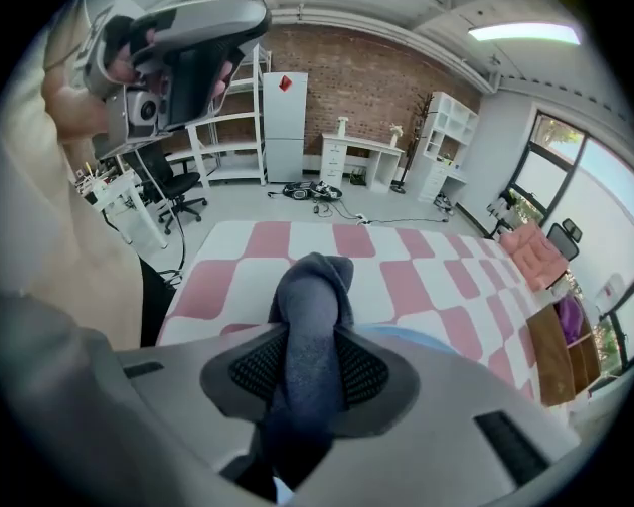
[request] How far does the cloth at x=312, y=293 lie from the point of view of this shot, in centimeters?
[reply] 8.0 cm
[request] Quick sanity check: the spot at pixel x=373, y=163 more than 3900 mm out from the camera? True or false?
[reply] false
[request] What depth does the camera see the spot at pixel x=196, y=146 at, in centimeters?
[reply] 151.7 cm
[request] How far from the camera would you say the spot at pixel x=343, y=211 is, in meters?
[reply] 1.827 m
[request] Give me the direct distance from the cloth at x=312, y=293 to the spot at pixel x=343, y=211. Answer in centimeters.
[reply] 185.8 cm
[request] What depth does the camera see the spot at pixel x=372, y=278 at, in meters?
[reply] 0.202 m
